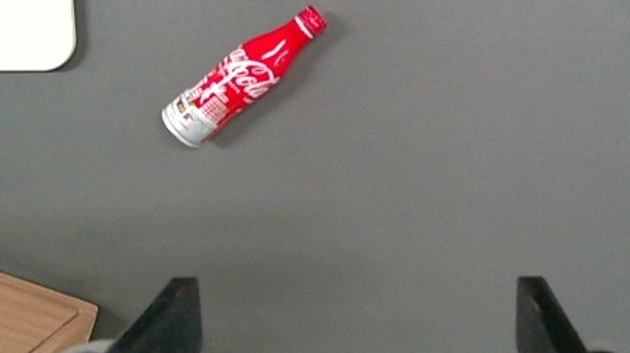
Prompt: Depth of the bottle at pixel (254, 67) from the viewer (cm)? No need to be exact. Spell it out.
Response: Fifty-two centimetres.

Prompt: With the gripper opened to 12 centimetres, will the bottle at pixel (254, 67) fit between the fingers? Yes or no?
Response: Yes.

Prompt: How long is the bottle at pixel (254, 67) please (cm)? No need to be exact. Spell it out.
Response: Nineteen centimetres.

